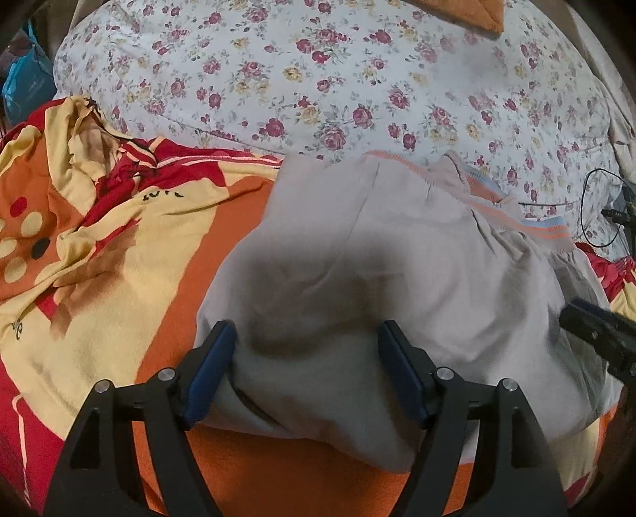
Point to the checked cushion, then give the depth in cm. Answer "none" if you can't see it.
none
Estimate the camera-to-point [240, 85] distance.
around 24.8 cm
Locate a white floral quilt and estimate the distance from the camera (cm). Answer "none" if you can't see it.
[318, 80], 24.5 cm
